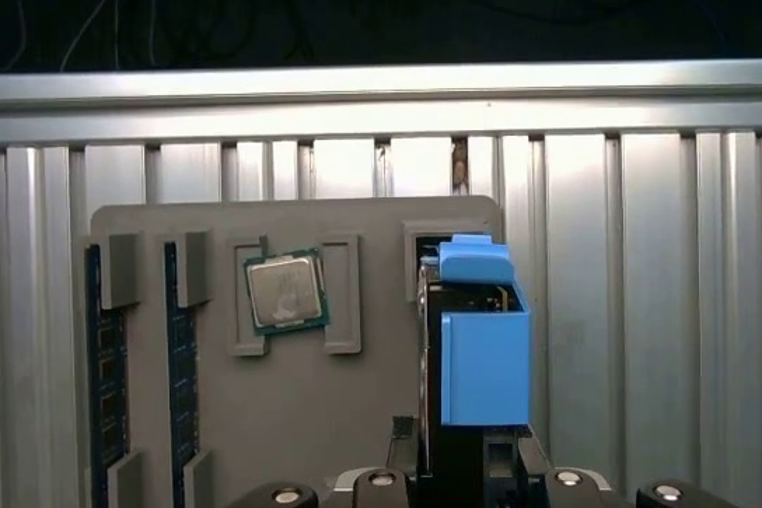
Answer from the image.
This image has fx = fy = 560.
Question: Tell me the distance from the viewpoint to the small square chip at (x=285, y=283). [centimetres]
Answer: 26.5 centimetres

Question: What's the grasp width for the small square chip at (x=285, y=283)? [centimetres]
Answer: 3.4 centimetres

